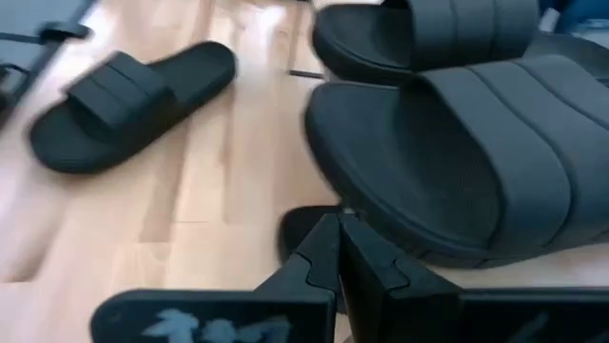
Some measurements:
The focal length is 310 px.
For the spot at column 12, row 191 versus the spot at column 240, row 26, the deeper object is the spot at column 240, row 26.
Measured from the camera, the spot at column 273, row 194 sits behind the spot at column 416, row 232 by 0.169 metres.
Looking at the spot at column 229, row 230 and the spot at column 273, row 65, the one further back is the spot at column 273, row 65.
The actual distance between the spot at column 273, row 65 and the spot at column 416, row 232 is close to 0.392 metres.
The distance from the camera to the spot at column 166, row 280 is 0.253 metres.
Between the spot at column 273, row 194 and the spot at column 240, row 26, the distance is 0.358 metres.
